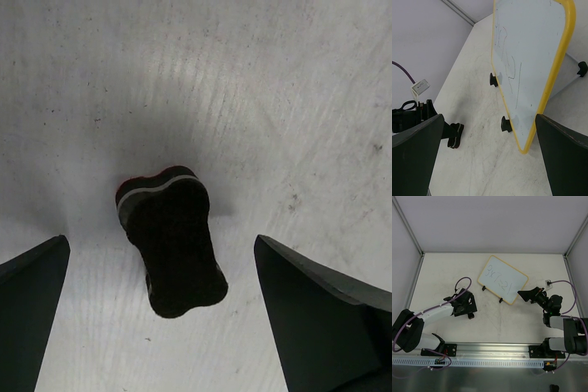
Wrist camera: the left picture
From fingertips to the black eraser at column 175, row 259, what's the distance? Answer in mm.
The black eraser at column 175, row 259 is 10 millimeters away.
